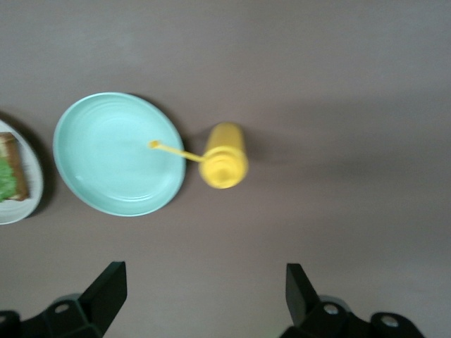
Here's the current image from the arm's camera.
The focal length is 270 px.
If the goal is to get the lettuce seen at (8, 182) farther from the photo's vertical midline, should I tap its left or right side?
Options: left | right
right
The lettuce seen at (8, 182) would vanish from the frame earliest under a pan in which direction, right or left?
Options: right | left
right
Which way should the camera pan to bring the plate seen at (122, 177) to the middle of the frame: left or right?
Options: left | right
left
